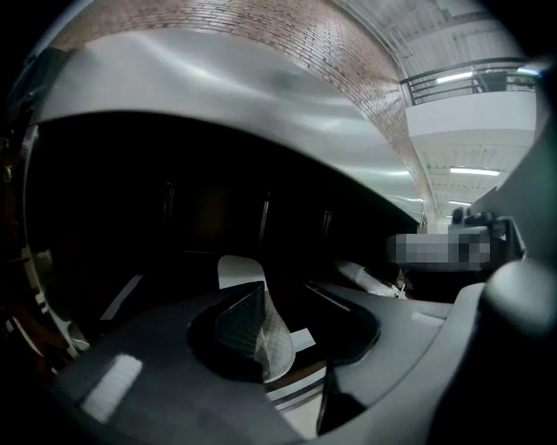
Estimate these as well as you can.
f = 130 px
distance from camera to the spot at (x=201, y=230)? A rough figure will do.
Depth: 0.45m.
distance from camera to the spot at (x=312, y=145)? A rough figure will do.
Depth: 0.09m.
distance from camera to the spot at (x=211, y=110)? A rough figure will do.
Depth: 0.06m.
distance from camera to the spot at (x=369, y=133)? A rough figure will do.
Depth: 0.11m.
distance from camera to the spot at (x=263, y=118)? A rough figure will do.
Depth: 0.07m.
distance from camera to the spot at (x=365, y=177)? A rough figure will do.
Depth: 0.12m.
